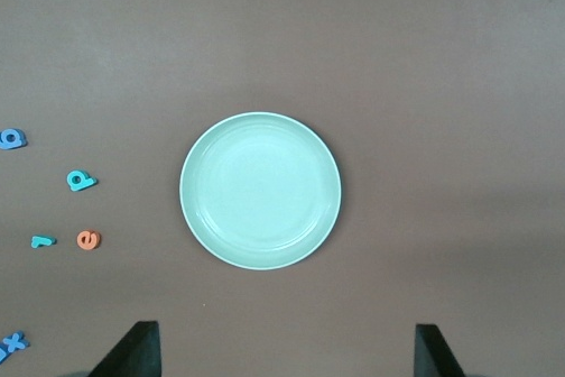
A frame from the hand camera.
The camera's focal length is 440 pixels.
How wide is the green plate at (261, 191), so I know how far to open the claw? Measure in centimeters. 20
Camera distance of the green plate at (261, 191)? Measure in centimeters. 56
